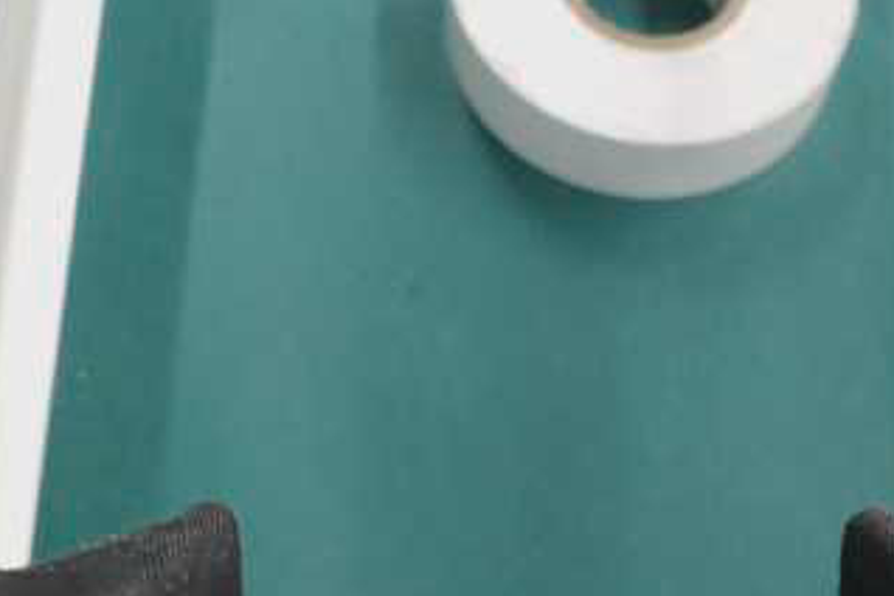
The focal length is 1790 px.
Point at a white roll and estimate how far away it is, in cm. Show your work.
Location: (633, 116)
Edge pixels: (448, 7), (856, 7)
Span in the image = 856 - 448 = 408 px
Real span ≈ 7.4 cm
Depth = focal length × real span / span in the image = 1790 × 7.4 / 408 = 32.5 cm
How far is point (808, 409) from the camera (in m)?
0.315
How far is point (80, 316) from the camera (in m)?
0.310
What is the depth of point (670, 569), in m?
0.302
